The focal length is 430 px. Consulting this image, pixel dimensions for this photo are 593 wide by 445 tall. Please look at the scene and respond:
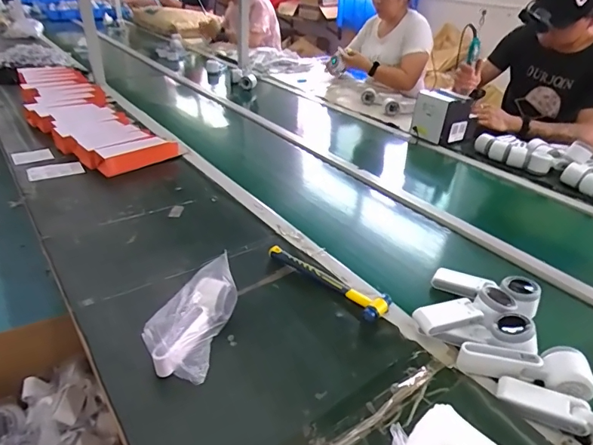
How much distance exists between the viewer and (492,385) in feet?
1.921

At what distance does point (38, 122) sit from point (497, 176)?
1409mm

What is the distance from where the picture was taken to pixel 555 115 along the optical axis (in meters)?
1.551

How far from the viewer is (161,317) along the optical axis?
0.595 metres

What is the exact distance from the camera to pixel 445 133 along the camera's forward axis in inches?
53.09

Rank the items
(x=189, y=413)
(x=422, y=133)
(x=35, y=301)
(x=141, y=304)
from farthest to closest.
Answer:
(x=35, y=301) > (x=422, y=133) > (x=141, y=304) > (x=189, y=413)

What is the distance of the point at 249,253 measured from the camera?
2.735 feet

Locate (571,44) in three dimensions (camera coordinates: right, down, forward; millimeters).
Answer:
(893, -577, 1383)

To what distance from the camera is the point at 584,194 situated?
1092 mm

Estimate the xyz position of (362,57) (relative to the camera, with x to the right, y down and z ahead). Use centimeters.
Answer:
(29.4, -73.4, 189.6)

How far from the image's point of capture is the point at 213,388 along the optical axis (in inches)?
22.88

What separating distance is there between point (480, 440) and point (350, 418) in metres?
0.155

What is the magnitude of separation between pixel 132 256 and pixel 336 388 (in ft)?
1.512

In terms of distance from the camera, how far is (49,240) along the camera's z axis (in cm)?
82.5

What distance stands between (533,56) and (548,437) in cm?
148.1

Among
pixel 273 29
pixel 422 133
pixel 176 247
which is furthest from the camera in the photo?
pixel 273 29

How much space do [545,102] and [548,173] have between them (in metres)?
0.496

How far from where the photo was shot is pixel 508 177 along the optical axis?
122.2 cm

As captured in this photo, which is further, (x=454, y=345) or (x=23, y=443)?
(x=23, y=443)

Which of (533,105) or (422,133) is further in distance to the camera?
(533,105)

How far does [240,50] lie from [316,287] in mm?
1780

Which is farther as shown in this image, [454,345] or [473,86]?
[473,86]

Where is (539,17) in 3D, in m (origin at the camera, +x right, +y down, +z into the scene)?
(0.708, -0.598, 1.243)
